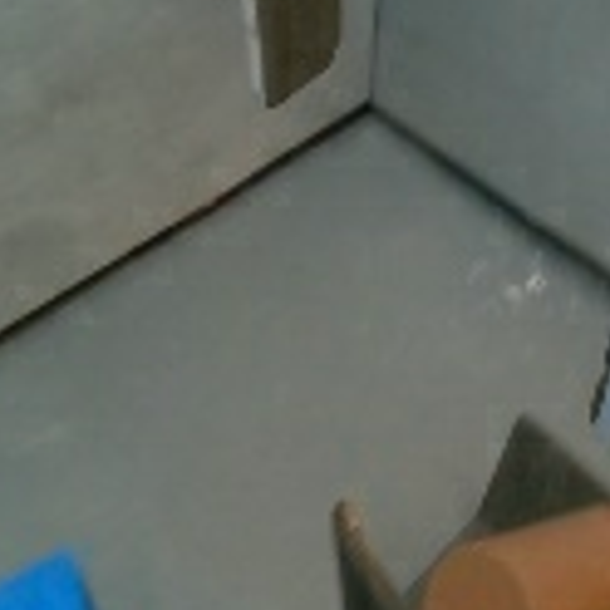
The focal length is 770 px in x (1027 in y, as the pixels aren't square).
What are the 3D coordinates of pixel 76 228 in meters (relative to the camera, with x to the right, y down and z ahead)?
(-0.132, -0.033, 0.471)

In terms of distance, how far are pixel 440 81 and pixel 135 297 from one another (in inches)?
8.90

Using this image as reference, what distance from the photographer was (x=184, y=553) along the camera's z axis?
35.3 centimetres

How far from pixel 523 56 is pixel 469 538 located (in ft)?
0.83

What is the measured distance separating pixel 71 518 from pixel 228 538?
0.08 meters

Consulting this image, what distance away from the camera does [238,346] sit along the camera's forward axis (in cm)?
43.2

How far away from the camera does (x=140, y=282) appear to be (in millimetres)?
476

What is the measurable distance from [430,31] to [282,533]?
0.30m

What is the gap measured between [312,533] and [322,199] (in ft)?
0.67

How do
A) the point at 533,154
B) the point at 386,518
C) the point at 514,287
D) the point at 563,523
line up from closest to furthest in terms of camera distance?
the point at 563,523
the point at 386,518
the point at 514,287
the point at 533,154

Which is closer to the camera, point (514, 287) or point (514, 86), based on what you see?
point (514, 287)

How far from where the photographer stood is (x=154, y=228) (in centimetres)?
48.9

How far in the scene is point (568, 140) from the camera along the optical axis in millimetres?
450

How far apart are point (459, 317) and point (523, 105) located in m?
0.12

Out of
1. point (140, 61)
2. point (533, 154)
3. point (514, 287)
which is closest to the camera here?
point (514, 287)

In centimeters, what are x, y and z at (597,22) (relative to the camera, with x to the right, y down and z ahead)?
(17.5, -12.7, 45.0)

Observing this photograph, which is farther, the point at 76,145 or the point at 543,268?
the point at 76,145

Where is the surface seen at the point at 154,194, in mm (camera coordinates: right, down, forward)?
(-90, -50, 490)

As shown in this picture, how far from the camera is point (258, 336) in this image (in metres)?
0.43

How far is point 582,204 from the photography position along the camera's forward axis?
43.8 cm

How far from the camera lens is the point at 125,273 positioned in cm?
48.3

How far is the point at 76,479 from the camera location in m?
0.39

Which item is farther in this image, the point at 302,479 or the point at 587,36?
the point at 587,36
